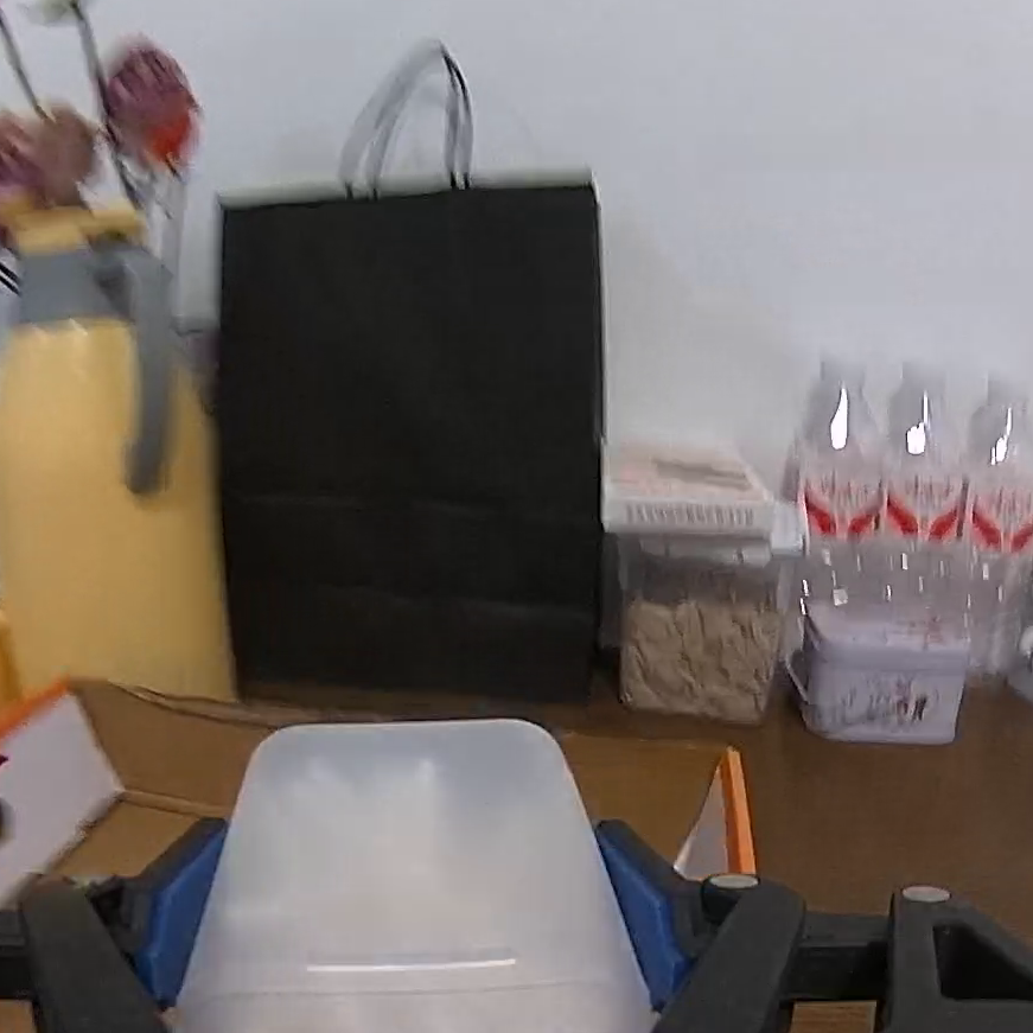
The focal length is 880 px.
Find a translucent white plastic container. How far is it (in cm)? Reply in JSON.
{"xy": [413, 878], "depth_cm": 10.9}
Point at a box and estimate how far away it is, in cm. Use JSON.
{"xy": [733, 807], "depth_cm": 30.7}
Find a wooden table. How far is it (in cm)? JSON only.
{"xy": [1006, 842], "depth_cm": 37.8}
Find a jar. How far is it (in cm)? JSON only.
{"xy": [697, 629], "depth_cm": 50.7}
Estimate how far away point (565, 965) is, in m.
0.096
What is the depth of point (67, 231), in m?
0.416
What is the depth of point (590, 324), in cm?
47.3
